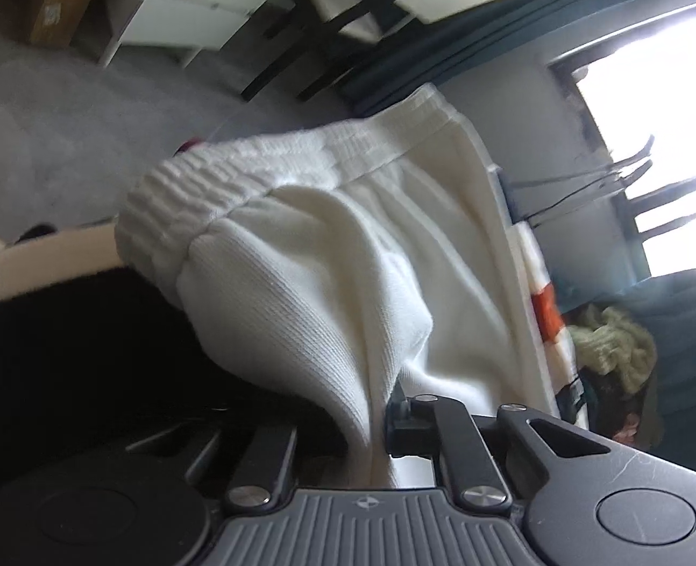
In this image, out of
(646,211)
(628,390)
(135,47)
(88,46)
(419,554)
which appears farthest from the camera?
(646,211)

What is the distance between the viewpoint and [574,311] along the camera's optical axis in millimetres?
1478

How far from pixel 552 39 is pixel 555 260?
100.2 cm

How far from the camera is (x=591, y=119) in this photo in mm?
1397

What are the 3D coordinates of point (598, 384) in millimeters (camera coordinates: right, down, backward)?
(923, 379, -1246)

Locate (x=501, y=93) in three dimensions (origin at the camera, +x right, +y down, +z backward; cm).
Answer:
(66.7, -84.3, -154.6)

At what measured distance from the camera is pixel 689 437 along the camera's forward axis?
141.0 cm

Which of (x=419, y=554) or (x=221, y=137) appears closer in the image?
(x=419, y=554)

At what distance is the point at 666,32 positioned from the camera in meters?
1.123

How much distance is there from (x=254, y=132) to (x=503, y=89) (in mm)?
1094

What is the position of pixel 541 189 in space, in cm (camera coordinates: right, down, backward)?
(80.1, -39.2, -150.0)

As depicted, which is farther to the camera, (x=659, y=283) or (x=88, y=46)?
(x=659, y=283)

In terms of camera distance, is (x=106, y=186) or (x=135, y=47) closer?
(x=106, y=186)

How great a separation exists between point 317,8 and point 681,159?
1.680m

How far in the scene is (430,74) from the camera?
62.83 inches

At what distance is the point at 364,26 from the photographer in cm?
118.1

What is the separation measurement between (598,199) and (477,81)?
0.743m

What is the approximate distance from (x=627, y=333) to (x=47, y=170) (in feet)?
6.501

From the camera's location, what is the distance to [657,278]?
131.9 centimetres

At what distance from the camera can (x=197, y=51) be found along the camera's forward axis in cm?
104.3

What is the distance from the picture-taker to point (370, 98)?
173.6cm

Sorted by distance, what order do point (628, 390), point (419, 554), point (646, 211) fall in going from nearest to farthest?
point (419, 554)
point (628, 390)
point (646, 211)

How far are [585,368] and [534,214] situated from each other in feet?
2.111
